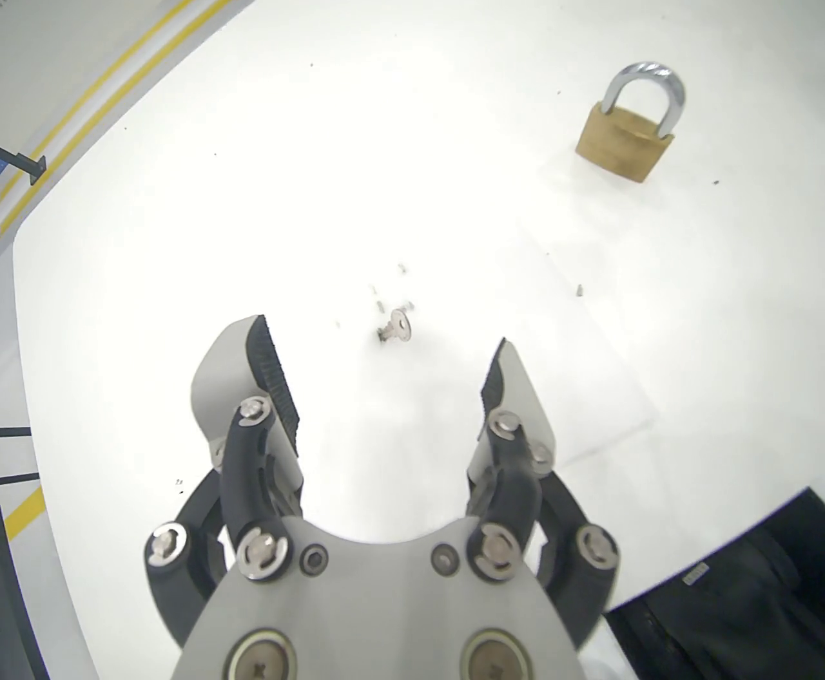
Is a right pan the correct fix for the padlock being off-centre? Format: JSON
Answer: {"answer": "yes"}
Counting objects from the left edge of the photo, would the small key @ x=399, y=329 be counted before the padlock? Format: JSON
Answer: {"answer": "yes"}
